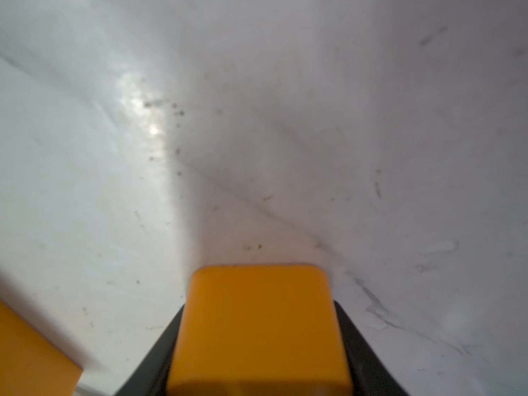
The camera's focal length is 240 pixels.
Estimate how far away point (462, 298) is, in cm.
9.6
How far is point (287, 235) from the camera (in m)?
0.072
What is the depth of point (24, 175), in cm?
5.8
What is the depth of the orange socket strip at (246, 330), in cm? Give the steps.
True size ~ 4.6 cm
Endpoints: (179, 330), (339, 330)
Apparent size = 339 - 179 = 160 px
Distance from the camera = focal length * true size / apparent size = 240 * 4.6 / 160 = 6.9 cm
